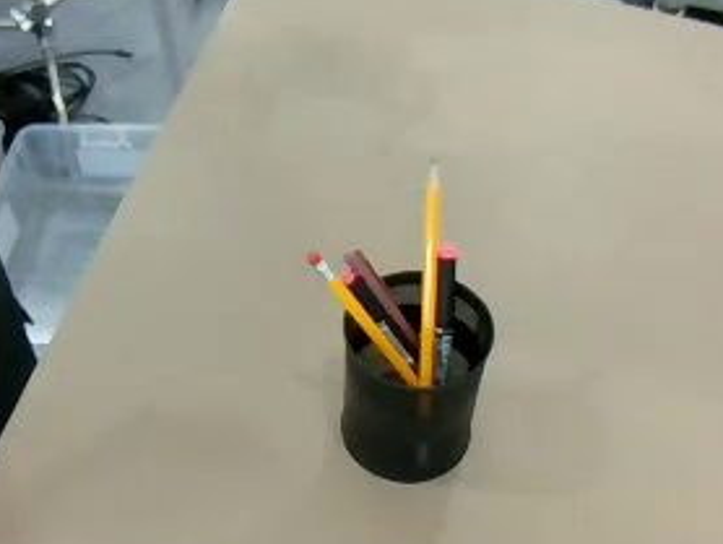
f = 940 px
[request] Find the depth of the point at (654, 389). Use centimeters. Leave out the unit.
[reply] 61.8
[request] Can you tell how far the point at (693, 274) is from the camera (centimeters)? Leave out the unit.
[reply] 68.8
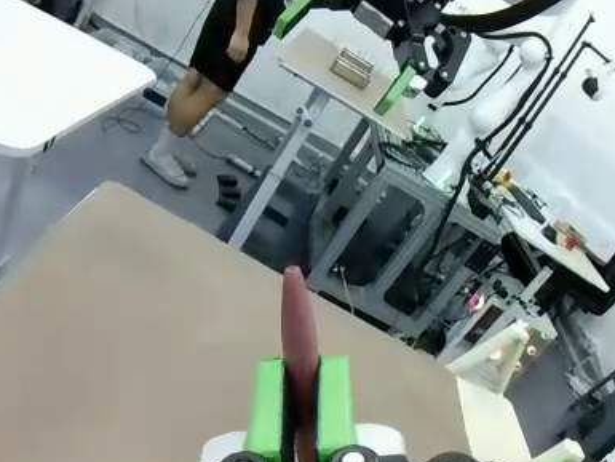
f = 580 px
[request] Find the depth of the dark-red pen seen at (299, 386). Use centimeters. Leave out the unit.
[reply] 14.1
[request] Can you tell how far the point at (265, 459) is from the camera (centimeters)? Leave out the unit.
[reply] 11.0
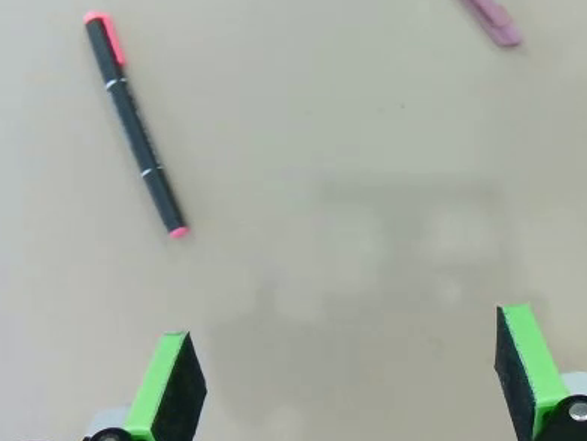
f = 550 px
[request] Find the depth of the red-and-black pen seen at (136, 127). Use centimeters. Leave out the unit.
[reply] 27.0
[request] Can you tell how far the point at (60, 118) is from the camera (centimeters)? Leave out the unit.
[reply] 29.2
